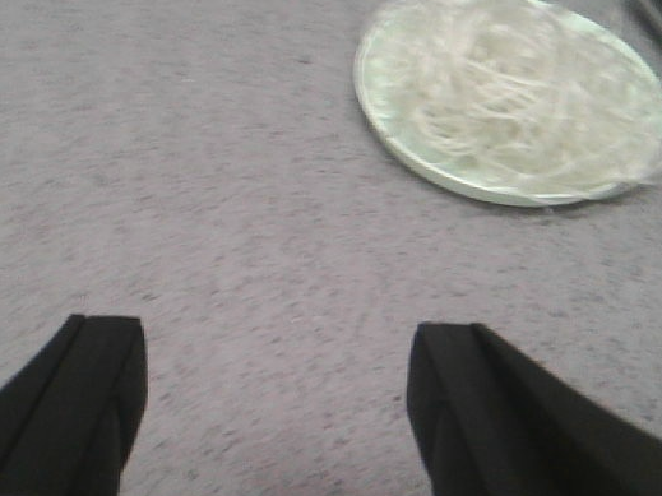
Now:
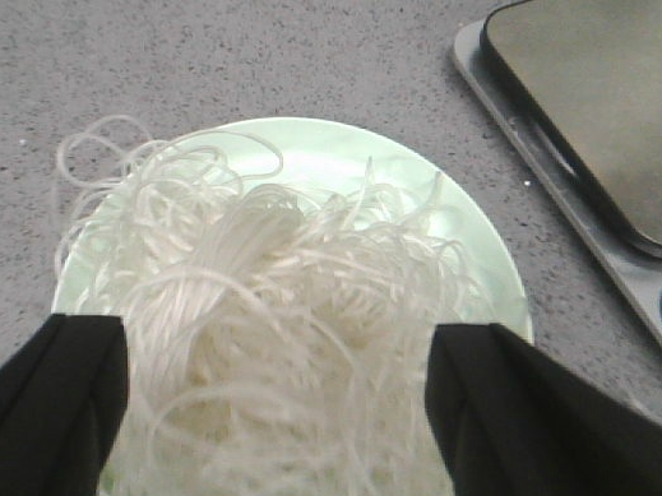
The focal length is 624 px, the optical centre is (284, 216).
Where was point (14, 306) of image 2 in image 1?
[325, 70]
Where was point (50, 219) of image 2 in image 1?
[347, 35]
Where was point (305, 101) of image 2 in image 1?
hidden
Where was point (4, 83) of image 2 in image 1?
out of view
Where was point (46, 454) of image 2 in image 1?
on the gripper
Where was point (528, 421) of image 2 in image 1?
on the gripper
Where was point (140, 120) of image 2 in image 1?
out of view
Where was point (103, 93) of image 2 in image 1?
out of view
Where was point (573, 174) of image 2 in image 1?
out of view
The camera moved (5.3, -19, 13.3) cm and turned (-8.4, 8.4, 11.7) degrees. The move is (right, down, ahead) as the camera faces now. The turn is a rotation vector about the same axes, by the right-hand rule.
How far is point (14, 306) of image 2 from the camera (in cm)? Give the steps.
Match in image 1: (325, 70)
Lens distortion: small
With the camera's turn undone = (325, 70) rotated by (8.4, -8.4, -11.7) degrees = (192, -27)
Disparity in y = -27 - 306 = -333 px
Pixels from centre = -27 - 216 = -243 px
Depth = (focal length * move down - pixels from centre * move ahead) / disparity = (624 * (-19) - (-243) * 13.3) / (-333) = (-11856 - (-3231.9)) / (-333) = -8624.1 / (-333) = 25.9 cm
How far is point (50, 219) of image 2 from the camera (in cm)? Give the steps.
Match in image 1: (347, 35)
Lens distortion: small
With the camera's turn undone = (347, 35) rotated by (8.4, -8.4, -11.7) degrees = (207, -69)
Disparity in y = -69 - 219 = -288 px
Pixels from centre = -69 - 216 = -285 px
Depth = (focal length * move down - pixels from centre * move ahead) / disparity = (624 * (-19) - (-285) * 13.3) / (-288) = (-11856 - (-3790.5)) / (-288) = -8065.5 / (-288) = 28.0 cm
